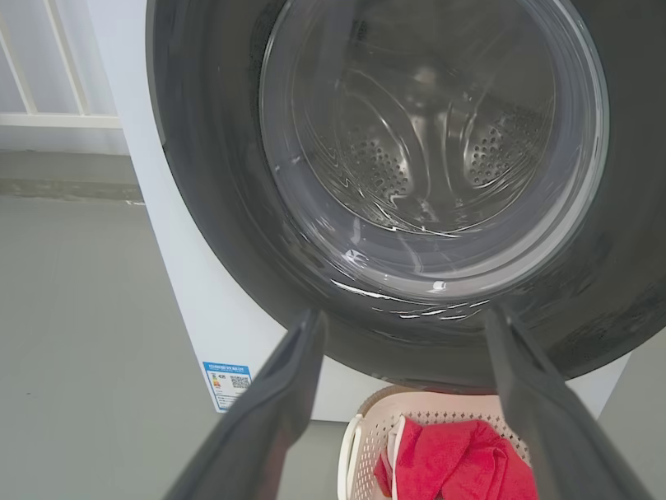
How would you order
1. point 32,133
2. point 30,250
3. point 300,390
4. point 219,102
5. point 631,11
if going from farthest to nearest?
point 32,133 → point 30,250 → point 219,102 → point 631,11 → point 300,390

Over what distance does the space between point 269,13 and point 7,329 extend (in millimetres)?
979

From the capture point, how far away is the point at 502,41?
355 millimetres

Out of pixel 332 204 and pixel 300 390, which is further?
pixel 332 204

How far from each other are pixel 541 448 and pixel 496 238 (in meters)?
0.41

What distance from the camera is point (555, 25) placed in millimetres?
321

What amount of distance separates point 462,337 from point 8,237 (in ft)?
4.83

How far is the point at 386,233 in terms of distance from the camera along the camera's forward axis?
1.604 feet

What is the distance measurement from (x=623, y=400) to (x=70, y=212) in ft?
5.56

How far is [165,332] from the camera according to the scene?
934 mm

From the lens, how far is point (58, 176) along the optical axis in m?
1.54

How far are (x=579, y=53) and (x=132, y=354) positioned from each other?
0.92 m

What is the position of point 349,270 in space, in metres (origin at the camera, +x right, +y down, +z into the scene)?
(0.022, 0.026, 0.476)

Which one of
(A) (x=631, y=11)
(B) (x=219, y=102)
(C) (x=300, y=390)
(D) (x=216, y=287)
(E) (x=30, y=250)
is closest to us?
(C) (x=300, y=390)

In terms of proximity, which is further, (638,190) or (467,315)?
(467,315)

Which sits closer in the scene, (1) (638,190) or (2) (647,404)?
(1) (638,190)

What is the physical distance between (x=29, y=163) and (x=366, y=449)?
1.70 meters

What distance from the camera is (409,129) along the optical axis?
0.43m

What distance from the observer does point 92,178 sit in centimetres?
151.1

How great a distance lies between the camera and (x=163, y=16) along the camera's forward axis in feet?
1.24

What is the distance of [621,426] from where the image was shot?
1.974ft

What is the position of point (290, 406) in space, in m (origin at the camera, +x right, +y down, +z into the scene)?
(-0.008, 0.032, 0.082)

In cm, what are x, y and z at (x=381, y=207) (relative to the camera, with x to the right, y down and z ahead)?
(6.0, -5.0, 48.3)
